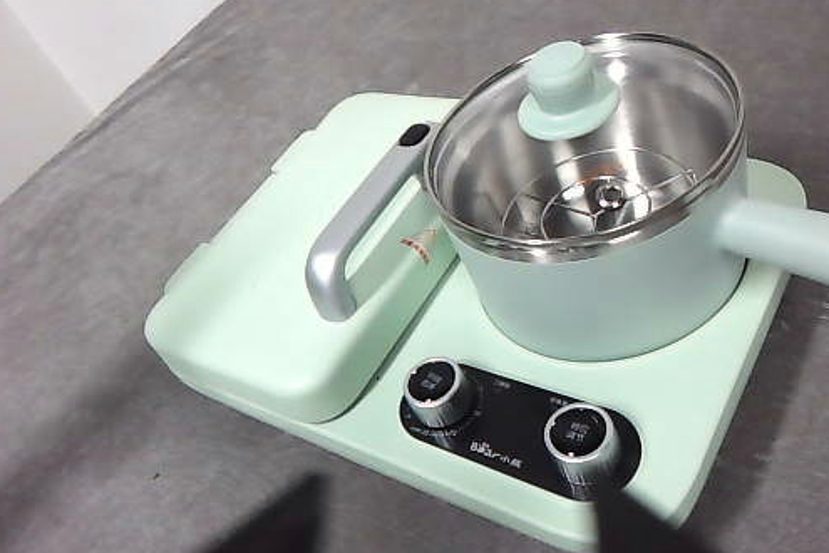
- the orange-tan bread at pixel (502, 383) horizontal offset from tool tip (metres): no orange-tan bread in this image
- pot position in the image: (598, 201)
